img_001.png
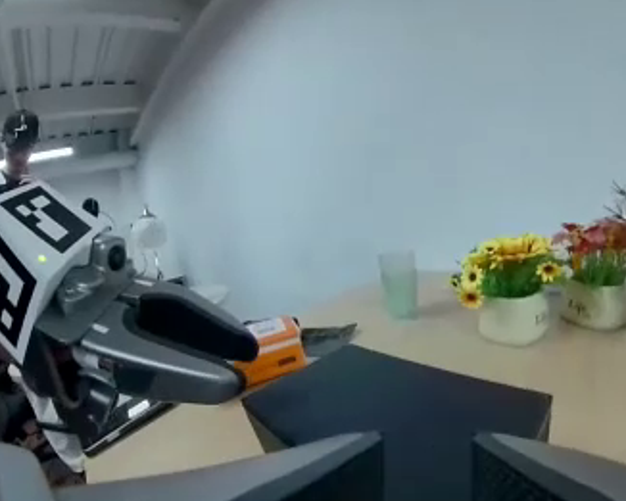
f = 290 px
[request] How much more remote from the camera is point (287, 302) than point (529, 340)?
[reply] approximately 134.6 centimetres
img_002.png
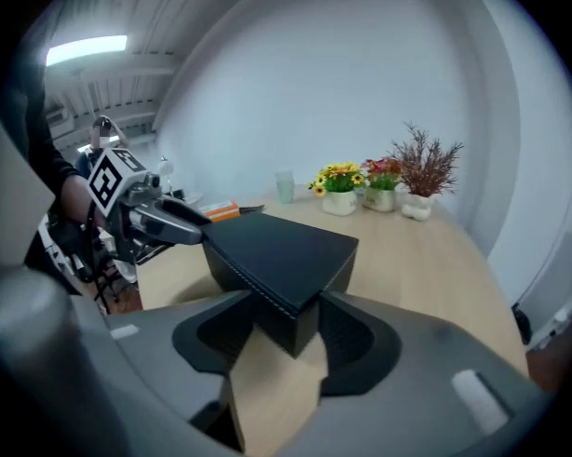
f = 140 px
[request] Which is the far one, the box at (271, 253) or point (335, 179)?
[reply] point (335, 179)
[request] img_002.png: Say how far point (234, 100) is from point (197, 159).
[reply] approximately 99.1 centimetres
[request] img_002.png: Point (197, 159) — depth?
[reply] approximately 161.0 centimetres
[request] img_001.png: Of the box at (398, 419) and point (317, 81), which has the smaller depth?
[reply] the box at (398, 419)
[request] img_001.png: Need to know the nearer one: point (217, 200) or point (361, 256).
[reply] point (361, 256)
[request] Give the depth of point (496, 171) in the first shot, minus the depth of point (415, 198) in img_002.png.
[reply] 40.5 centimetres
